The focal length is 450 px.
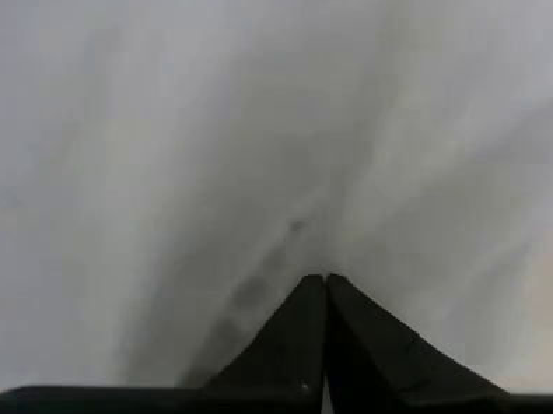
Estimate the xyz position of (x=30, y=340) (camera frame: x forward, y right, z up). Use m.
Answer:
(0.125, -0.070, -0.038)

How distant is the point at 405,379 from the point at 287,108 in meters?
0.079

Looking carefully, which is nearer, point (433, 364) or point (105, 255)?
point (433, 364)

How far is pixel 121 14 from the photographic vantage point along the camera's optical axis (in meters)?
0.116

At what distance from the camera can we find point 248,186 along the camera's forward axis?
121mm

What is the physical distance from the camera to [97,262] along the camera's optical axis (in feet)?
0.405

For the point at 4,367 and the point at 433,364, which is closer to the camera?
the point at 433,364

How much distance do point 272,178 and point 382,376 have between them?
2.74 inches

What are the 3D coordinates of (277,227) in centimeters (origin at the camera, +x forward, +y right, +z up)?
(12.2, 0.0, -0.5)

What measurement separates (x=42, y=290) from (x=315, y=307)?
0.271ft

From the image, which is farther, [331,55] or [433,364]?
[331,55]

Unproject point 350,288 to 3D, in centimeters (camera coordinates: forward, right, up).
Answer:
(9.5, 1.6, -1.7)

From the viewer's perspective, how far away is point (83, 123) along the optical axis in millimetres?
119

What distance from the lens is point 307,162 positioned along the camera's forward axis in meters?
0.121

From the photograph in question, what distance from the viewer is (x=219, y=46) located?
4.65 inches

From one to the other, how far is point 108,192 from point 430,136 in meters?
0.088

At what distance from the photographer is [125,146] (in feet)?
0.393

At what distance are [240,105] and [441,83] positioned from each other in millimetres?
54

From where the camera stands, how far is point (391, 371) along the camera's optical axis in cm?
6.1

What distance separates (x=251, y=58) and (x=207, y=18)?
15 millimetres

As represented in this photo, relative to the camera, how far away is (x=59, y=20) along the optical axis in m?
0.115
